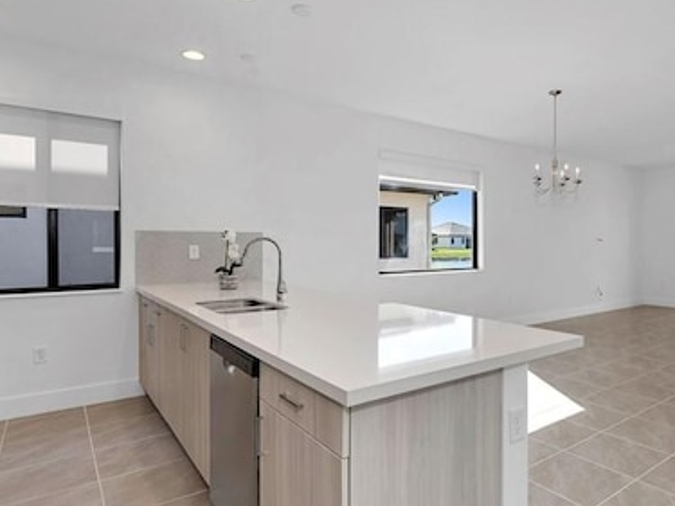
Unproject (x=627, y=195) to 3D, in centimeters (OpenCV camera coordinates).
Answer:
(547, -109, 819)

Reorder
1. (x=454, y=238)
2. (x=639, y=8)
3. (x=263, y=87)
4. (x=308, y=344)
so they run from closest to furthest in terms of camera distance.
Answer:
(x=308, y=344)
(x=639, y=8)
(x=263, y=87)
(x=454, y=238)

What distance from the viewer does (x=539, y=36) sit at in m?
3.24

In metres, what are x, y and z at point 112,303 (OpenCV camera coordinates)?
(-1.71, 0.41, 4.09)

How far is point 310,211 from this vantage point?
16.1 feet

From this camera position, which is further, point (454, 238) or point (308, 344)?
point (454, 238)

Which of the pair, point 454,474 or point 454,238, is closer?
point 454,474

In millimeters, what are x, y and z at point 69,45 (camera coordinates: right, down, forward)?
(-1889, -1495, 3914)

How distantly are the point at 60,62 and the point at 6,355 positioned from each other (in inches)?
84.8

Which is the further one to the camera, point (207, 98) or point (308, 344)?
point (207, 98)

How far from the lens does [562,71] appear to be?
12.5 feet

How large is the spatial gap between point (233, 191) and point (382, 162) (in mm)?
1816

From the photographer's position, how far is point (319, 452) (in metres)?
1.30

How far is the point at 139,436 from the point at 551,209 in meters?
6.25

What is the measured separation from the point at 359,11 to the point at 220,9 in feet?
2.83

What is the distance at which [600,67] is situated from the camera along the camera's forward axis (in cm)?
370

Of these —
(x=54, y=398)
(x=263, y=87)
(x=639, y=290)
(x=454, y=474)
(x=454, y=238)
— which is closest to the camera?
(x=454, y=474)

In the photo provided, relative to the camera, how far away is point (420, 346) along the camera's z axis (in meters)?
1.58

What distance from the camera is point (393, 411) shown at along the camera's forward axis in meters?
1.27

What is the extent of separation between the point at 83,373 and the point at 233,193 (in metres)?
1.84

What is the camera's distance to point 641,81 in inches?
155

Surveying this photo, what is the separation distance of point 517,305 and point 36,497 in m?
5.79

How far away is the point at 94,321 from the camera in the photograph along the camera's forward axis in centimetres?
404
